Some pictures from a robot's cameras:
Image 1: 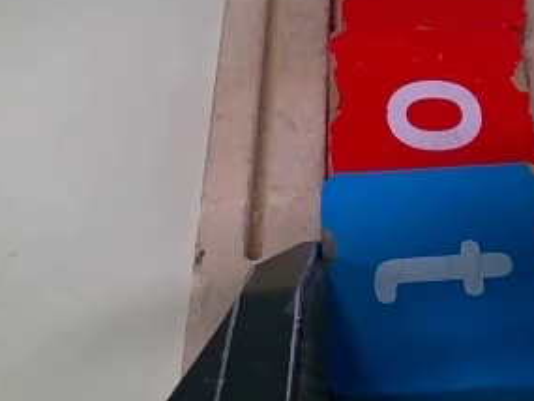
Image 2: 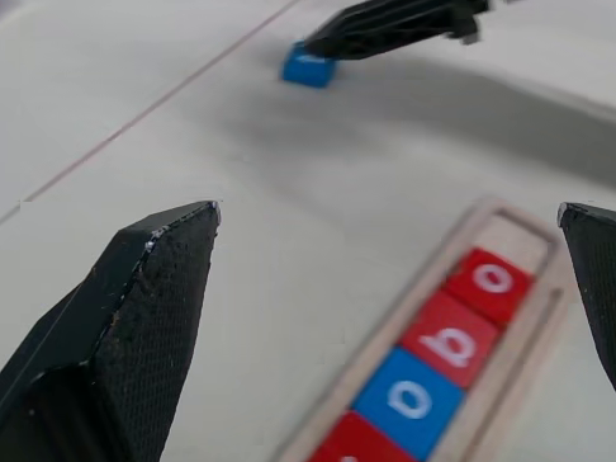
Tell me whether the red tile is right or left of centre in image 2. right
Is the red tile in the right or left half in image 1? right
